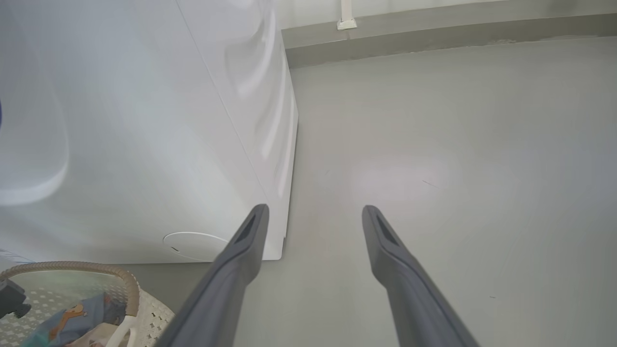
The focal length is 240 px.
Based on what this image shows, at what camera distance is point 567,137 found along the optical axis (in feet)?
1.443

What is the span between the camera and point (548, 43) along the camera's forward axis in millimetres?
670

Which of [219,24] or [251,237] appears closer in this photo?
[251,237]

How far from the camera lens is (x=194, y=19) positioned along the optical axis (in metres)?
0.164

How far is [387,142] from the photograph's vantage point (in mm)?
514

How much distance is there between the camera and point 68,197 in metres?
0.237

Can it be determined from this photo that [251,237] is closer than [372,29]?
Yes

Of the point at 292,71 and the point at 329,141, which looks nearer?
the point at 329,141

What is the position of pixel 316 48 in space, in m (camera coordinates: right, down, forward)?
(0.034, -0.401, 0.771)

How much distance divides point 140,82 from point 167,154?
0.060m

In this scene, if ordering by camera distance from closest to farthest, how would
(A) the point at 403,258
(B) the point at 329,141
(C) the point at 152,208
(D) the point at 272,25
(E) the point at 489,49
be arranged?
(A) the point at 403,258 < (C) the point at 152,208 < (D) the point at 272,25 < (B) the point at 329,141 < (E) the point at 489,49

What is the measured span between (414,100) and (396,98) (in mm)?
44

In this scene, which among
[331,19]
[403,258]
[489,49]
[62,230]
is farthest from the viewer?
[331,19]

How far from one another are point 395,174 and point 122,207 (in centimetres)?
41.9

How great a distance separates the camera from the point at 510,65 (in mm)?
629

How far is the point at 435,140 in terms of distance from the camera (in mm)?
494

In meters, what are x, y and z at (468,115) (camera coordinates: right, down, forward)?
(0.366, -0.127, 0.526)

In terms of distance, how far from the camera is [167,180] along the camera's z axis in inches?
8.21

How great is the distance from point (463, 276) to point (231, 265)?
1.186 ft

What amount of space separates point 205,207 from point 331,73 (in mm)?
648

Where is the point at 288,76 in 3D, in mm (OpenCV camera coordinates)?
(-38, -206, 514)

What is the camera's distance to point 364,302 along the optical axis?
315mm

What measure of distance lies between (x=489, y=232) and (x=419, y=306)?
38.6 centimetres
